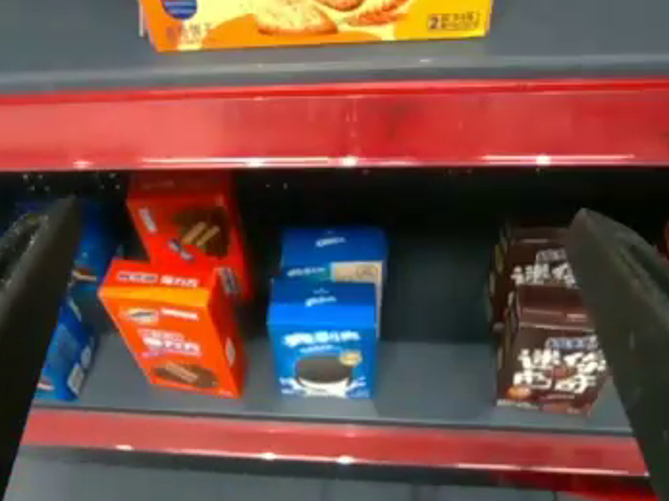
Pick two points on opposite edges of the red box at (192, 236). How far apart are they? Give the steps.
True span ≈ 10.5 cm
Opposite edges: (145, 245), (240, 228)
Span in the image = √((240 - 145)² + (245 - 228)²) = 97 px
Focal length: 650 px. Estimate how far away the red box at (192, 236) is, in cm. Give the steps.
Depth = focal length · true span / span in the image = 650 · 10.5 / 97 = 70.4 cm
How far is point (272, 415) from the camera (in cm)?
66.3
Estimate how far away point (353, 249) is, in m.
0.613
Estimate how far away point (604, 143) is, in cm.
31.0
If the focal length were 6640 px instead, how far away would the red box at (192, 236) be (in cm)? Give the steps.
Depth = focal length · true span / span in the image = 6640 · 10.5 / 97 = 718.8 cm
